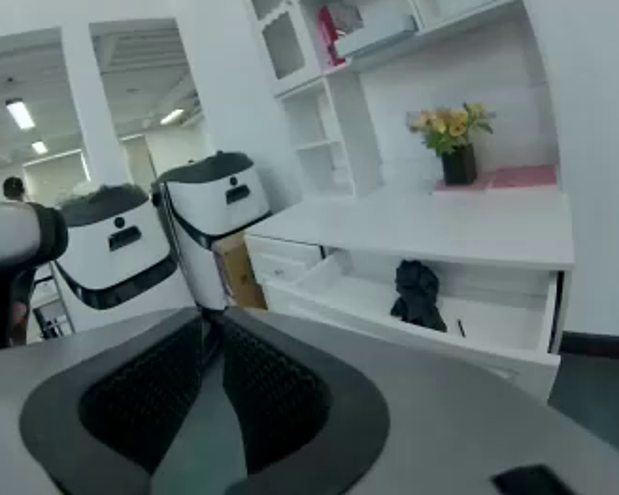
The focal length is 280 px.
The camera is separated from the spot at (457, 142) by 85.7 cm.
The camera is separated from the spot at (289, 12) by 89.6 cm.
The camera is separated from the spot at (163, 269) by 130.5 cm.
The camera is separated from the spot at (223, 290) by 144.6 cm.
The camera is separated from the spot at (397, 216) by 92.9 cm.
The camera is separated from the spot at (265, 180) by 187.2 cm.
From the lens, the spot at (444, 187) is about 99.4 cm away.
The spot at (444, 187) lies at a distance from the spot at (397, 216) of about 22.8 cm.
